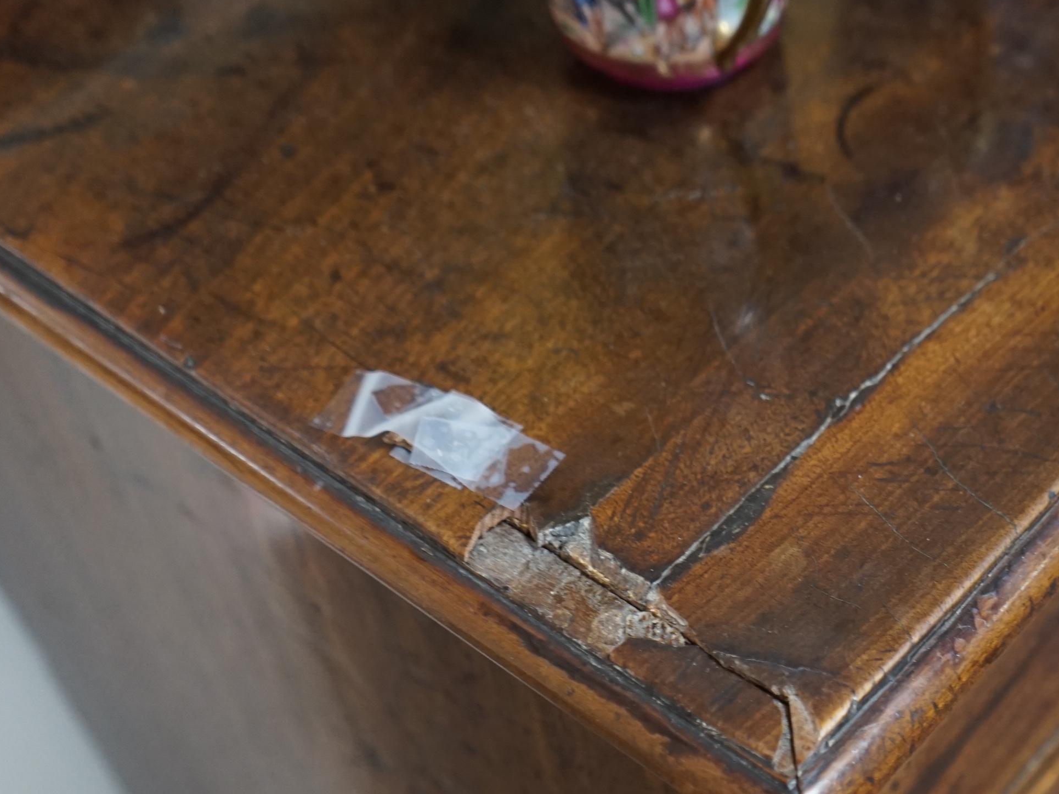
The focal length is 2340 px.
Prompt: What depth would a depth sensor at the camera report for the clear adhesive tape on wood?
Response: approx. 0.571m

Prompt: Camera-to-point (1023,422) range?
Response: approx. 0.584m

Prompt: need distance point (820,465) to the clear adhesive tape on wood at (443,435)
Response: approx. 0.092m

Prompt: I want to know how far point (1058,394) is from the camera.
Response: approx. 0.590m

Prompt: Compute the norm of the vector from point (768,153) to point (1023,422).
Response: approx. 0.115m

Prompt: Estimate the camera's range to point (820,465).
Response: approx. 0.574m

